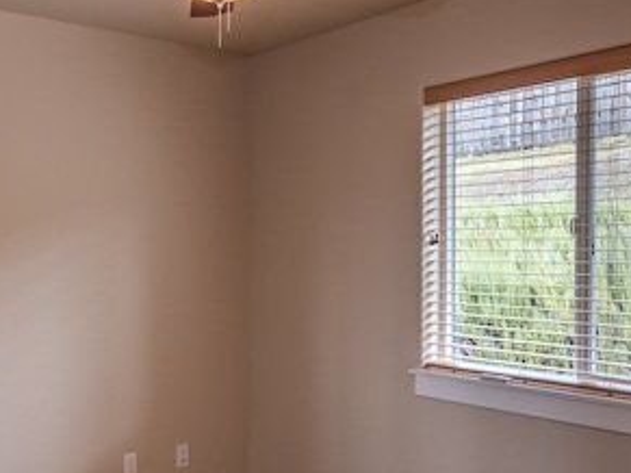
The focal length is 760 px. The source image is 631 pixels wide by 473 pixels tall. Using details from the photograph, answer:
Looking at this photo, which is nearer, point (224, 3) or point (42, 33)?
point (224, 3)

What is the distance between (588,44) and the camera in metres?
2.99

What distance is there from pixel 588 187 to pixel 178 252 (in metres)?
1.98

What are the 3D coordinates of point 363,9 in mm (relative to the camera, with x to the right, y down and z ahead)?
(195, -1010, 3562)

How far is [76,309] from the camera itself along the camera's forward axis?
3.56 m

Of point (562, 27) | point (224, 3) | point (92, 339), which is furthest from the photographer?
point (92, 339)

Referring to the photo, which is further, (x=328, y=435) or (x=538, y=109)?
(x=328, y=435)

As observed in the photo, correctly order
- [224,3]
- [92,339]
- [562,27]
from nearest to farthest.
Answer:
[224,3] → [562,27] → [92,339]

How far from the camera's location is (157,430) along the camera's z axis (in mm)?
3869

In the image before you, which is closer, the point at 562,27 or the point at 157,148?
the point at 562,27

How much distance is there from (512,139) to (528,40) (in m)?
0.38

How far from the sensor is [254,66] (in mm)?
4306

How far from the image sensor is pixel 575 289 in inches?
120

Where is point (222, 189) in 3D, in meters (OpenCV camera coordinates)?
(-0.52, -0.26, 4.20)

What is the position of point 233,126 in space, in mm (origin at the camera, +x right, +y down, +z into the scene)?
(-467, -606, 4261)

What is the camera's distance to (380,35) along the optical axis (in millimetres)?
3660

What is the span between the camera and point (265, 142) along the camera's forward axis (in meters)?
4.24

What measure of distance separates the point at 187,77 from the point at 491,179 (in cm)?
168

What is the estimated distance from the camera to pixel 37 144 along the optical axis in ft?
11.3

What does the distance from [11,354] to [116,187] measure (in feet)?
3.18

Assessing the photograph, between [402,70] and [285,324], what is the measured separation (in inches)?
56.2

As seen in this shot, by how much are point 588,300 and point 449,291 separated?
2.06ft

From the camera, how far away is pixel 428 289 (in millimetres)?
3501
